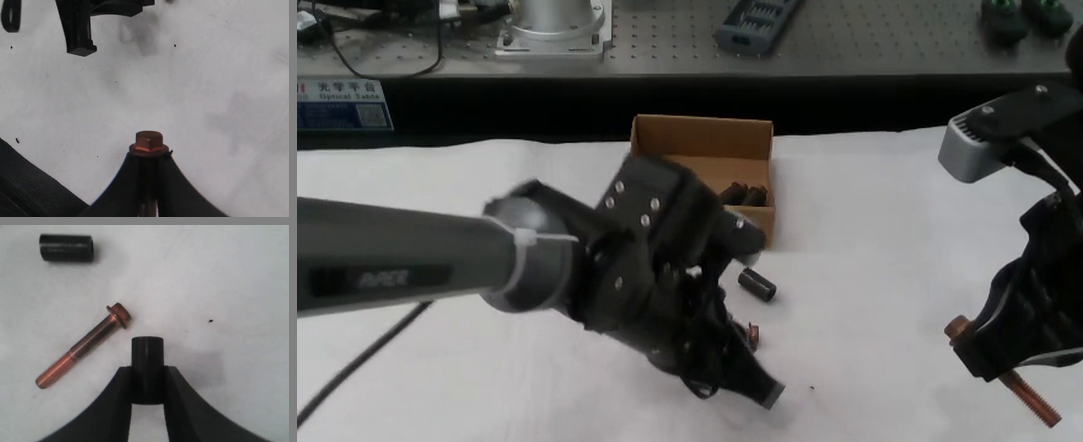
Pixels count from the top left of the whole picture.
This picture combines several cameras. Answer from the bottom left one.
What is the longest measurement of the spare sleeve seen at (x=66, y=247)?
about 3.3 centimeters
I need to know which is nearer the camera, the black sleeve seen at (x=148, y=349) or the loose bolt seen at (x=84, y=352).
the black sleeve
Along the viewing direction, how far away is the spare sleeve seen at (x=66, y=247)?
about 14.8 centimeters
